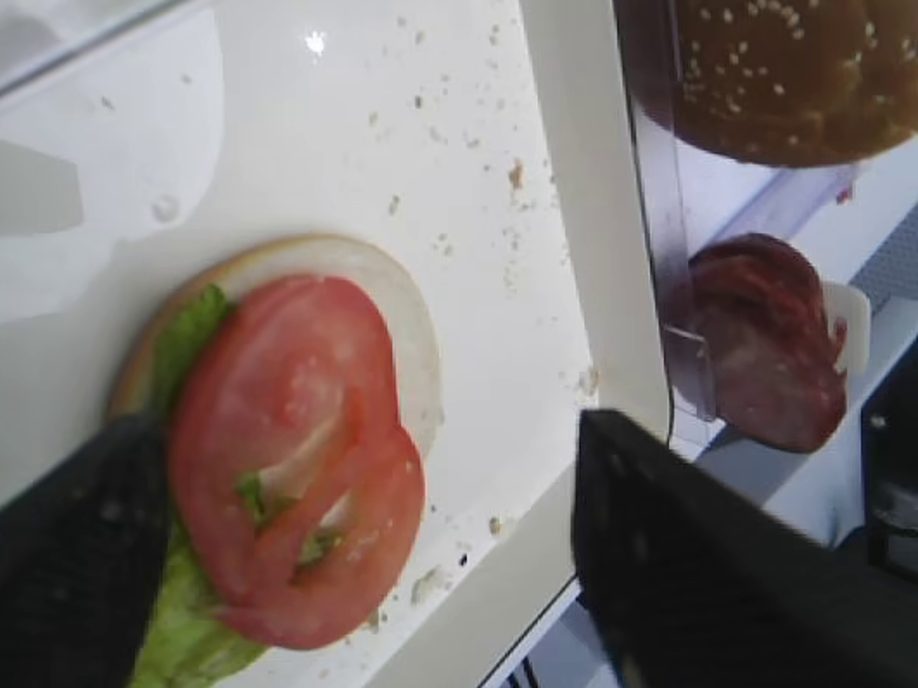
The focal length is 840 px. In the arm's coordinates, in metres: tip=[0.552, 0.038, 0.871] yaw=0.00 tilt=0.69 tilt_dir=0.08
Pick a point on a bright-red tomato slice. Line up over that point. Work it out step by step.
Bright-red tomato slice: at (289, 401)
Spot straight below the gripper: (147, 330)
Gap right in the picture ≈ 0.021 m
Gap up in the picture ≈ -0.015 m
Picture right, in the arm's axes = (cos(yaw), sin(yaw)) = (cos(0.00), sin(0.00)) = (1.000, 0.000)
Picture up, in the arm's axes = (-sin(yaw), cos(yaw)) = (0.000, 1.000)
Move = gap right * picture right + gap up * picture up = 0.021 * (1.000, 0.000) + (-0.015) * (0.000, 1.000) = (0.021, -0.015) m
Target = tip + move = (0.552, 0.038) + (0.021, -0.015) = (0.573, 0.023) m
Length of the move = sqrt(0.021^2 + (-0.015)^2) = 0.026 m
Lined up to begin with (within 0.02 m)? 0.026 >= 0.02, so no
